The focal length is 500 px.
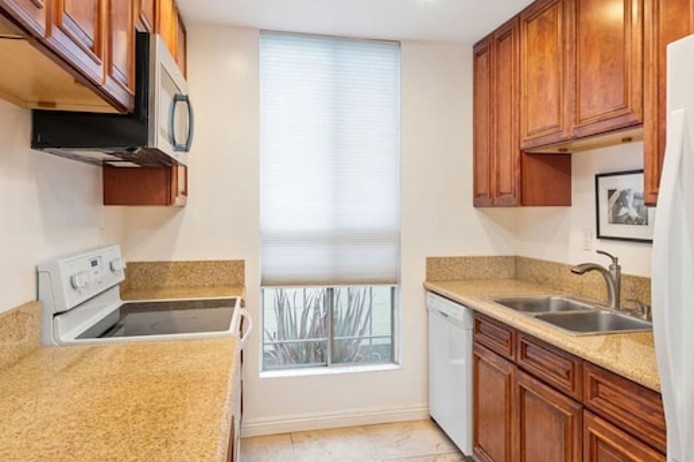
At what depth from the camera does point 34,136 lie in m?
1.72

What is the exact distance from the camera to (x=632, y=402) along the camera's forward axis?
1.46m

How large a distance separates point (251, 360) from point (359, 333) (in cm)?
71

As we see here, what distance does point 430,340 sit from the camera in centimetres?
317

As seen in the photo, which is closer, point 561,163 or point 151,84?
point 151,84

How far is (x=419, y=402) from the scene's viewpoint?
3237mm

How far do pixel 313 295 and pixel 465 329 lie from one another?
3.41 feet

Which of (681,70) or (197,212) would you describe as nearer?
(681,70)

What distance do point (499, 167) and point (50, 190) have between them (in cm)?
226

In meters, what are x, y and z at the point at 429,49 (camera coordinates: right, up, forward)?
(0.53, 1.17, 3.17)

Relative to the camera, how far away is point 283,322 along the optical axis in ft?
10.5

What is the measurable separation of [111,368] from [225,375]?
342mm

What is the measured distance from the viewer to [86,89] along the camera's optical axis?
136 cm

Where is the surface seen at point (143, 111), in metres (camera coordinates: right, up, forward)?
(-0.66, 0.39, 1.66)

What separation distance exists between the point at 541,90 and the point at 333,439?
2265 millimetres

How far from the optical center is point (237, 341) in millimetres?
1762

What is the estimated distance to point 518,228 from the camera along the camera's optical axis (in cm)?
328

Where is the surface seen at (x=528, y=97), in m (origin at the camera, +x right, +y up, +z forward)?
(0.97, 0.71, 2.60)

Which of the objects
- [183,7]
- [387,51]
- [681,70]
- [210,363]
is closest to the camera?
[681,70]

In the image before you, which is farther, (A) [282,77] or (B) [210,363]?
(A) [282,77]

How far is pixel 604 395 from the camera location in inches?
63.1

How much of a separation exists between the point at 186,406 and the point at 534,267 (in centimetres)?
246

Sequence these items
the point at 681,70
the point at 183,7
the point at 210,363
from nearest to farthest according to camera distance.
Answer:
1. the point at 681,70
2. the point at 210,363
3. the point at 183,7
